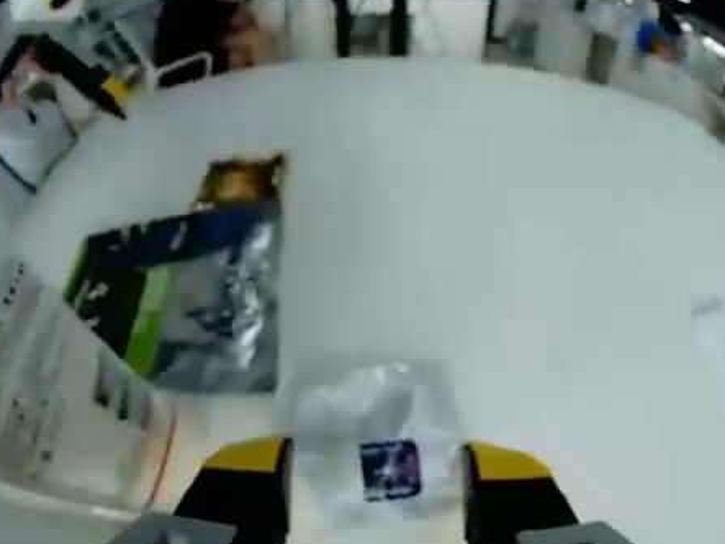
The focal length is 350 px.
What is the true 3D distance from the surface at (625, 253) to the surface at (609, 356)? 88 millimeters.
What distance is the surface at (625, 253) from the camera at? 181 millimeters.
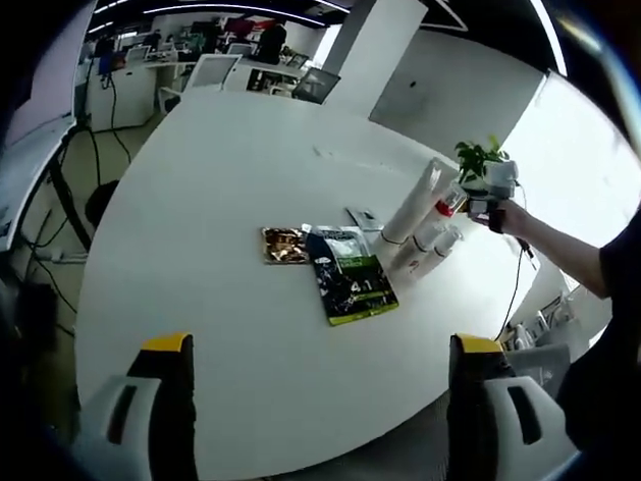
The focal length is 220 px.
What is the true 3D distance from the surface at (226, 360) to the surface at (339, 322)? 141 millimeters.
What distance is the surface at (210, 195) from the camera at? 313 millimeters.
